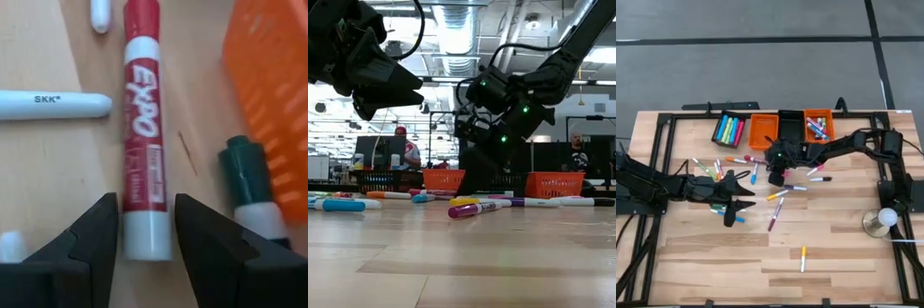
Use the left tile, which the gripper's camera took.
Straight-line range from the fingertips to the red Expo marker at 143,128: 0.03 metres.
